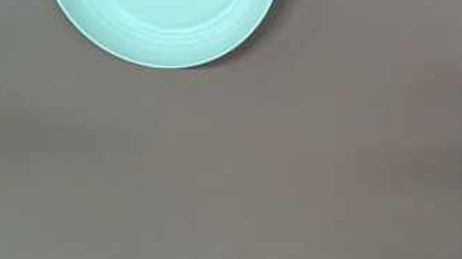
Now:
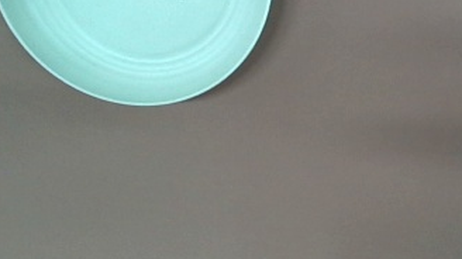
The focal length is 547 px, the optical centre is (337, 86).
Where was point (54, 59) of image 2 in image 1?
[91, 28]
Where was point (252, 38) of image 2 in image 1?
[263, 11]
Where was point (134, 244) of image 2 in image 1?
[155, 200]
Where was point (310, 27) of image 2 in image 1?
[314, 1]
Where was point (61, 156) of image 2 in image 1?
[93, 118]
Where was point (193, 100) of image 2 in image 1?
[208, 65]
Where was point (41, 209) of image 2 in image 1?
[73, 167]
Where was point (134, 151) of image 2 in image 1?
[158, 113]
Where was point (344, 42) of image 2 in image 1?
[343, 15]
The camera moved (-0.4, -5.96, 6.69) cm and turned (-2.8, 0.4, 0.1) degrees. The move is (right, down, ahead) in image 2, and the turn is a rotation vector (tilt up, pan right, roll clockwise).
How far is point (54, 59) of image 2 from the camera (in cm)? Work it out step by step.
Same point in image 1: (91, 28)
Lens distortion: small
Corrected for the turn = (91, 28) rotated by (2.8, -0.4, -0.1) degrees = (85, 1)
Parallax in y = 1 − 59 = -58 px
Pixels from centre = 1 − 86 = -85 px
Depth = (focal length × move down − pixels from centre × move ahead) ÷ parallax = (547 × (-5.96) − (-85) × 6.69) ÷ (-58) = (-3260.12 − (-568.65)) ÷ (-58) = -2691.47 ÷ (-58) = 46.4 cm
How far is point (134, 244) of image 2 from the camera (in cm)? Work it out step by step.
Same point in image 1: (155, 200)
Lens distortion: small
Corrected for the turn = (155, 200) rotated by (2.8, -0.4, -0.1) degrees = (153, 173)
Parallax in y = 173 − 244 = -71 px
Pixels from centre = 173 − 86 = 87 px
Depth = (focal length × move down − pixels from centre × move ahead) ÷ parallax = (547 × (-5.96) − 87 × 6.69) ÷ (-71) = (-3260.12 − 582.03) ÷ (-71) = -3842.15 ÷ (-71) = 54.1 cm
